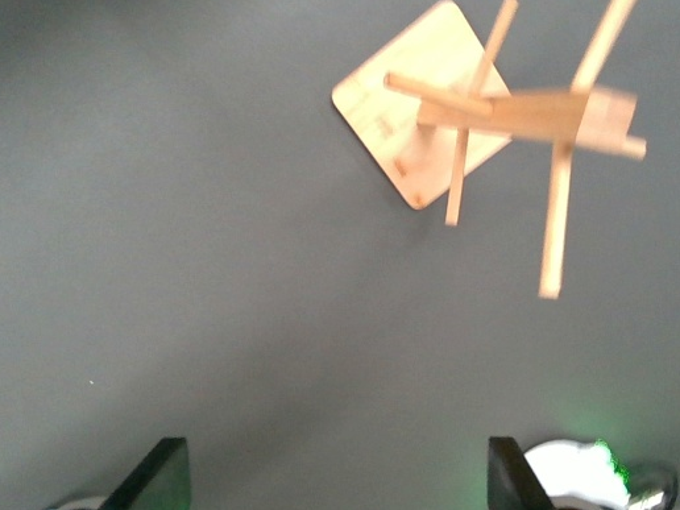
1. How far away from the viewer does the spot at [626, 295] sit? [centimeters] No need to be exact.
Approximately 64 cm.
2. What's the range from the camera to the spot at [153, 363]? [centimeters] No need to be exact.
Approximately 61 cm.
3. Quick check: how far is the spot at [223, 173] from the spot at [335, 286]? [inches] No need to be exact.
Approximately 7 in.
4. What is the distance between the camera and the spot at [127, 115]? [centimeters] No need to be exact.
Approximately 54 cm.
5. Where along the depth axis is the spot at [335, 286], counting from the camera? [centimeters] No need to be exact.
Approximately 60 cm.
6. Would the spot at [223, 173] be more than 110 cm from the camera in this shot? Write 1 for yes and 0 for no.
0
